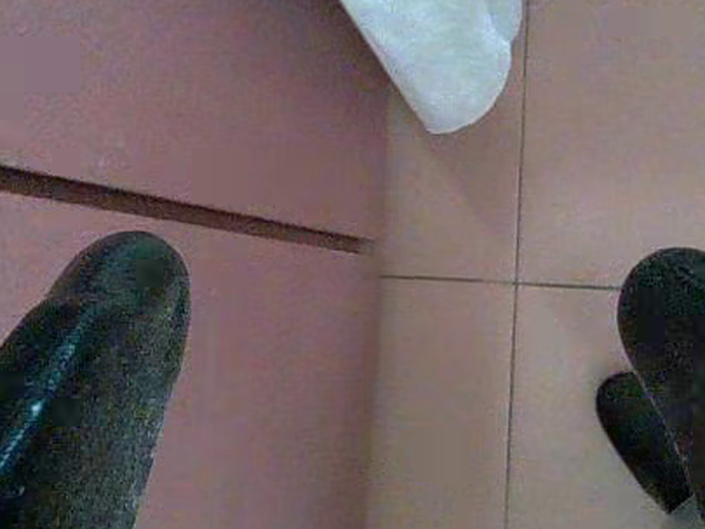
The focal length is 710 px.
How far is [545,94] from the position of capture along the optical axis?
0.688 m

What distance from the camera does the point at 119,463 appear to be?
0.261 feet

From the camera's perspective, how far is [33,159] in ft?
0.808

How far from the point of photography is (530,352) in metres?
0.698

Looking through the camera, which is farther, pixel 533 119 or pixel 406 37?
pixel 533 119

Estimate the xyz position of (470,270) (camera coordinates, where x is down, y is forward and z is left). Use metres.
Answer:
(0.006, 0.717, -0.119)

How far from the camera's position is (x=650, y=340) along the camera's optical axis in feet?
0.311

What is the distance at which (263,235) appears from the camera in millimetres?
454

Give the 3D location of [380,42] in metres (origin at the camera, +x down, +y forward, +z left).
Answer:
(-0.140, 0.440, -0.017)

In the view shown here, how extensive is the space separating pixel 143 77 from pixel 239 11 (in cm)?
9.8

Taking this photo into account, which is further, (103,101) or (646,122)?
(646,122)

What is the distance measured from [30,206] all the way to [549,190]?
54.0 cm

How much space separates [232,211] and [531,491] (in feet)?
1.516

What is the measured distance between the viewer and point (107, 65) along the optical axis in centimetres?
27.6

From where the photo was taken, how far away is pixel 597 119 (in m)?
0.673

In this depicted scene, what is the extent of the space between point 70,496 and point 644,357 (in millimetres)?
73

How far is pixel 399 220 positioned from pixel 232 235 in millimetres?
360

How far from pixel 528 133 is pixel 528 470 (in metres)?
0.331

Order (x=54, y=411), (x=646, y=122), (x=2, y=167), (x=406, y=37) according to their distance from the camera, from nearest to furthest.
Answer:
1. (x=54, y=411)
2. (x=2, y=167)
3. (x=406, y=37)
4. (x=646, y=122)

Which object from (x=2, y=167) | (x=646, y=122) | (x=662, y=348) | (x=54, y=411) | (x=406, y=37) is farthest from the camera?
(x=646, y=122)

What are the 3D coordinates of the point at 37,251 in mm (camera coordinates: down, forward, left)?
(-5, 250, 110)

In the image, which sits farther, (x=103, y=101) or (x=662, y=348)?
(x=103, y=101)

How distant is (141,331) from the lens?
0.083 metres
